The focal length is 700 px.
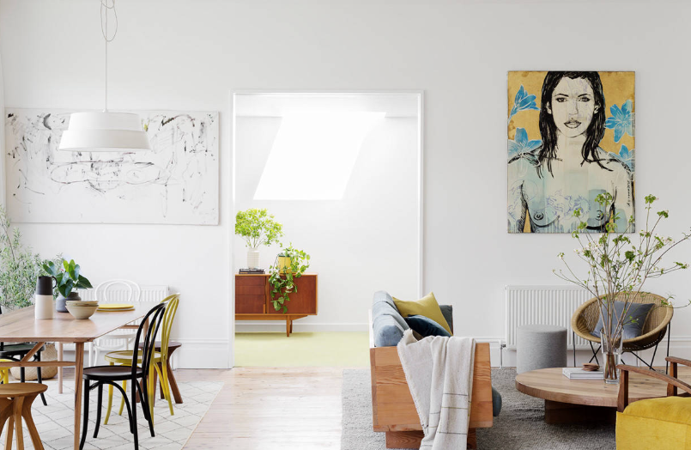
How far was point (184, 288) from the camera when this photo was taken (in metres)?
6.12

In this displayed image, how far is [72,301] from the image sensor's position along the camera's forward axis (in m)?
4.24

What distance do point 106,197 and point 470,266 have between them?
10.6ft

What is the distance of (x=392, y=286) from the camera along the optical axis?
8514 millimetres

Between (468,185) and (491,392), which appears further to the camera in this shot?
(468,185)

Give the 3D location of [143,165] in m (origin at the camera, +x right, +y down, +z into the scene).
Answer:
(-1.76, -0.52, 6.07)

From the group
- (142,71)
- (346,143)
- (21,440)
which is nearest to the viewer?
(21,440)

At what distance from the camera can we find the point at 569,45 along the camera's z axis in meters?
6.18

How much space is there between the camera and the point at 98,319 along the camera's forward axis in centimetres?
417

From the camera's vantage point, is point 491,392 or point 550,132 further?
point 550,132

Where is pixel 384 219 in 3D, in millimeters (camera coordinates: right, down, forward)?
(475, -66, 8556)

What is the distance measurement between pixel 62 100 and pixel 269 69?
1825mm

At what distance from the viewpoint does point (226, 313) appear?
242 inches

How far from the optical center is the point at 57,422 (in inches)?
170

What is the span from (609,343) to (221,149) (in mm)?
3518

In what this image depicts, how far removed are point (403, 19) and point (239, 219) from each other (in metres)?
3.07

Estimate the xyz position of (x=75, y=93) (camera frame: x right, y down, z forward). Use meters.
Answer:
(-2.34, -1.14, 6.05)

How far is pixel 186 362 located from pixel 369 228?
3.18m

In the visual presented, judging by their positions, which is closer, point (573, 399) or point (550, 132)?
point (573, 399)

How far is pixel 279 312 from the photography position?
7.98 m

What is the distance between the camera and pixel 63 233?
6.06m

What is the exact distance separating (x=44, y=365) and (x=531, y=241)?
4.17 meters

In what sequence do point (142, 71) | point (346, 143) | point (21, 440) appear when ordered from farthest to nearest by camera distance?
1. point (346, 143)
2. point (142, 71)
3. point (21, 440)
